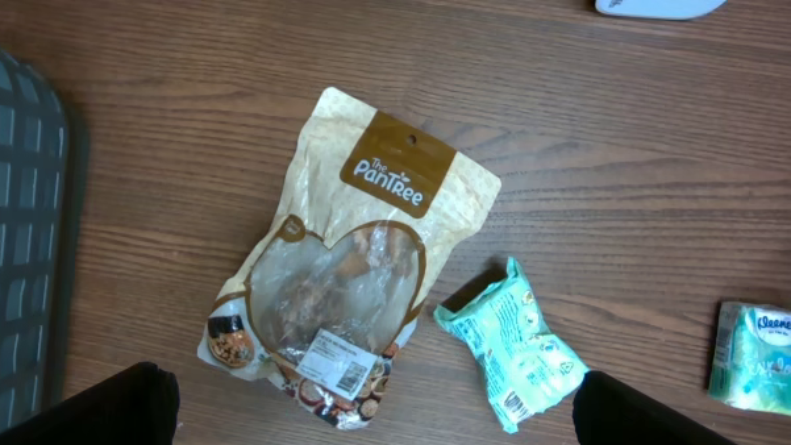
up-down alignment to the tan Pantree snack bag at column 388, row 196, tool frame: 3.6 cm down
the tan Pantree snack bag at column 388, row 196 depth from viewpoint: 30.5 cm
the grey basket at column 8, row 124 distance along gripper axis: 18.2 cm
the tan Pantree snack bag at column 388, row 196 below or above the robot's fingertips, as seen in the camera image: above
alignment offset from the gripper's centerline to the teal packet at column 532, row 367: 11.8 cm right / 15.0 cm down
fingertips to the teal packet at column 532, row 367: 25.3 cm
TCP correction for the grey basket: 21.3 cm left / 2.3 cm up
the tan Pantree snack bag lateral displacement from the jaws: 1.3 cm right
